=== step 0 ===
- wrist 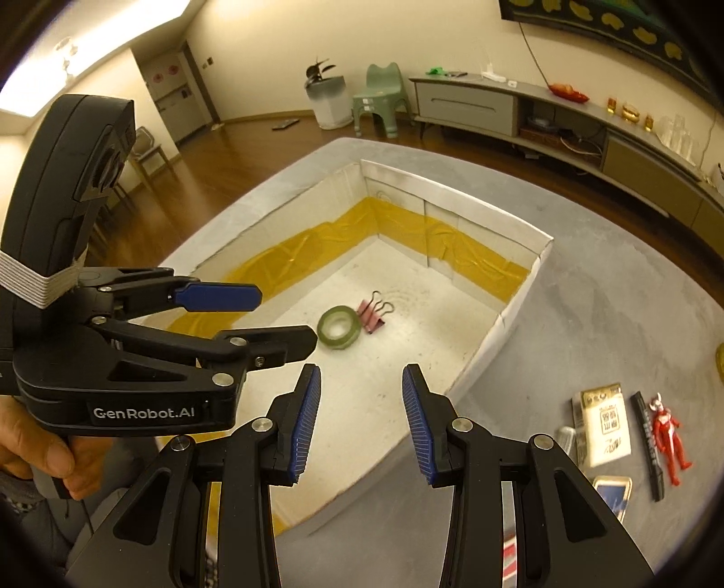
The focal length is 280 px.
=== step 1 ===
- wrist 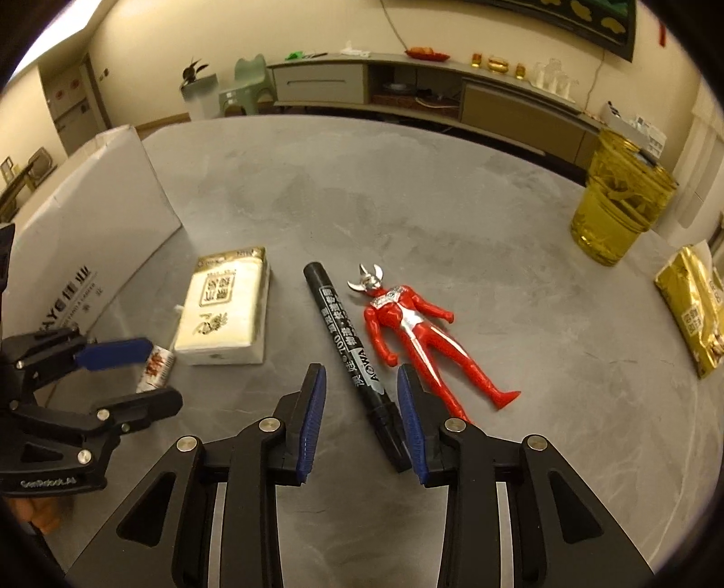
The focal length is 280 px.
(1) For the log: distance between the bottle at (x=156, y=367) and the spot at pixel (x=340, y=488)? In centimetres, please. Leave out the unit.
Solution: 13.4
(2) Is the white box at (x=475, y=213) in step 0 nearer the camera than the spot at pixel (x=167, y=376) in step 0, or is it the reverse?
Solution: spot at pixel (x=167, y=376) in step 0
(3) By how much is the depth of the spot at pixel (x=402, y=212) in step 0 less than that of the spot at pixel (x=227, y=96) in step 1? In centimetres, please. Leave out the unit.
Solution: 107.3
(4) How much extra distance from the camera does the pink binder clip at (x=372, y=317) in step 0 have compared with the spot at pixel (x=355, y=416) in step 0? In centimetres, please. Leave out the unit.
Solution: 4.8
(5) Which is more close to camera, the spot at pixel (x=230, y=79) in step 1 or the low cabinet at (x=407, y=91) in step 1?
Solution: low cabinet at (x=407, y=91) in step 1
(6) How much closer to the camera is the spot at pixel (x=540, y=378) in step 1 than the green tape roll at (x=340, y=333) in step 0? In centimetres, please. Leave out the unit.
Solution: 15.5
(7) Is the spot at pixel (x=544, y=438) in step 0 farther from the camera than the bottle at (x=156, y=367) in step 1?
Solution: No.
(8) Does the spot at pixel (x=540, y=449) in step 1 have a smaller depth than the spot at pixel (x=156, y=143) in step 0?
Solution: Yes.
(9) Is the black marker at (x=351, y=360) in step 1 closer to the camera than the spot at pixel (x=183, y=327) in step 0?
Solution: Yes.
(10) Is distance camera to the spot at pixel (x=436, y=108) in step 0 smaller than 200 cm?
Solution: Yes.
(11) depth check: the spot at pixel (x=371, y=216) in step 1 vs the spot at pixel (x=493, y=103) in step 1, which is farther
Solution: spot at pixel (x=493, y=103) in step 1
